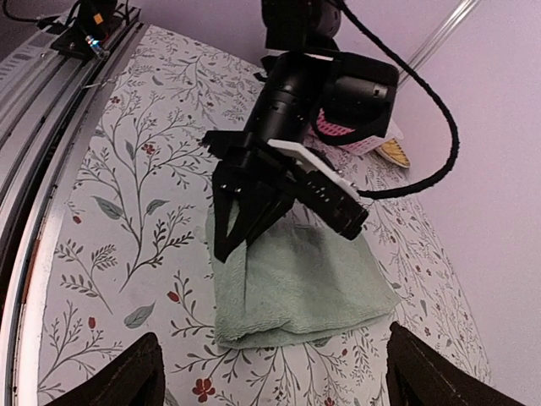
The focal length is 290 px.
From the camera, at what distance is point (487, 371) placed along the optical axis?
15.55 inches

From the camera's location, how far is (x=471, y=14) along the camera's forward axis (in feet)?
1.891

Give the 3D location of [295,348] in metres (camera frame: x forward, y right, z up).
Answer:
(0.244, 0.022, -0.137)

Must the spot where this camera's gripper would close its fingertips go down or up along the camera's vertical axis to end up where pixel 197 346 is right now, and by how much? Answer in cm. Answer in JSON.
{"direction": "down", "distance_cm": 6.0}

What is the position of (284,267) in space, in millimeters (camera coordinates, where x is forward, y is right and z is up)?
(279, 13, -65)

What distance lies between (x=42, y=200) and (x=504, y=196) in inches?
30.01

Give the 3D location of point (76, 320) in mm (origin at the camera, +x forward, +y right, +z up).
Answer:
(159, -138, -84)

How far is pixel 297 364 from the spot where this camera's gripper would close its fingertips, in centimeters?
17.2

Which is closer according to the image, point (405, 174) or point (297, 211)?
point (297, 211)

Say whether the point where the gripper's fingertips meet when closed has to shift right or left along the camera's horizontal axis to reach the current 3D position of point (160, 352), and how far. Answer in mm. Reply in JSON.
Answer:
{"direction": "left", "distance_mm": 43}

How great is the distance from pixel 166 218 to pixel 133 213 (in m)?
0.033

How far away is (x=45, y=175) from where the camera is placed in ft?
0.688

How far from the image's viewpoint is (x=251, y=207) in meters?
0.232

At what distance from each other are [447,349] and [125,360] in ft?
1.590

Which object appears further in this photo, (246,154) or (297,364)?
(297,364)

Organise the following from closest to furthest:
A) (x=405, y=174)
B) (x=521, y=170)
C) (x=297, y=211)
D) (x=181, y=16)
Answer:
(x=297, y=211)
(x=521, y=170)
(x=181, y=16)
(x=405, y=174)

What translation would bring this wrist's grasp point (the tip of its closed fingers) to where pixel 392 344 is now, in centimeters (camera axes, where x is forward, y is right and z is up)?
(-0.4, 4.3, 0.0)

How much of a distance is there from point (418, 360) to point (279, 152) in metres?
0.185

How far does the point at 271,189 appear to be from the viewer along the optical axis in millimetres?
230

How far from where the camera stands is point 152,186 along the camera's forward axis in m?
0.269

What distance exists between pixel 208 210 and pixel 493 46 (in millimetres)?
802

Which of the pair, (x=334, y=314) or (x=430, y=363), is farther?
(x=334, y=314)

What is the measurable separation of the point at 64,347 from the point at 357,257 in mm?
332

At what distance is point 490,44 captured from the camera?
0.531m

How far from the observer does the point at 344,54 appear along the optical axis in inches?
8.78

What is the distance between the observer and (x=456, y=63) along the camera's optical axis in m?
0.624

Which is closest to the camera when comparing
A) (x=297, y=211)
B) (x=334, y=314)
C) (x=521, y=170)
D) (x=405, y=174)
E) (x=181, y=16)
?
(x=334, y=314)
